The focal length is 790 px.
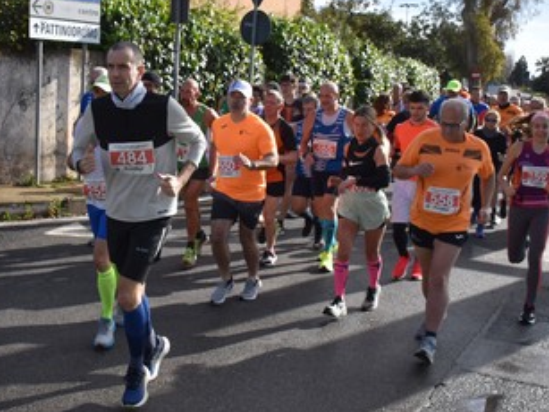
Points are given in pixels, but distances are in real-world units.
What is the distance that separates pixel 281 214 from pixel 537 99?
4.11 metres

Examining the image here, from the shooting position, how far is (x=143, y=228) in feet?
15.5

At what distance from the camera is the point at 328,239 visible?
8.62 meters

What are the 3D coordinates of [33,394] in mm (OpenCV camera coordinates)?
(-1439, 1130, 4627)

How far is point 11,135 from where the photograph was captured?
11.7 metres

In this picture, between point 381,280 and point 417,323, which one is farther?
point 381,280

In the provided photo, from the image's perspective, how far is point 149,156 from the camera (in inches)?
190

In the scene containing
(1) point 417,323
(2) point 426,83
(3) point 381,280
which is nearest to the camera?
(1) point 417,323

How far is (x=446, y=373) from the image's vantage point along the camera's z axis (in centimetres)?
576

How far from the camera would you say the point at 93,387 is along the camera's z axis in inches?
191

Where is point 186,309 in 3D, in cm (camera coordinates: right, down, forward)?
(-75, 88, 678)

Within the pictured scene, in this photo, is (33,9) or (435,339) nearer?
(435,339)

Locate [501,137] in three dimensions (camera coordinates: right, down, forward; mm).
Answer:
(3146, -975, 11565)

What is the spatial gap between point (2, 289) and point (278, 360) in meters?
2.70

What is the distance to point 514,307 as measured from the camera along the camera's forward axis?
305 inches

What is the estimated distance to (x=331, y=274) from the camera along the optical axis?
27.7 feet

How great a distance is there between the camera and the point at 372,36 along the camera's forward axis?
4479 cm

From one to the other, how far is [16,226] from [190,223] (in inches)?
102

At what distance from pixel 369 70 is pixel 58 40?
16.0 meters

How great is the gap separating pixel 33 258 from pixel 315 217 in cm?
334

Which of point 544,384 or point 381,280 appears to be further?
point 381,280

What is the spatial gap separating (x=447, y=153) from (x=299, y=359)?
189cm

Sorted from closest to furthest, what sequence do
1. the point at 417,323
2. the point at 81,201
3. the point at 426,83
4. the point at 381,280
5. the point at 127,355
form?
the point at 127,355, the point at 417,323, the point at 381,280, the point at 81,201, the point at 426,83
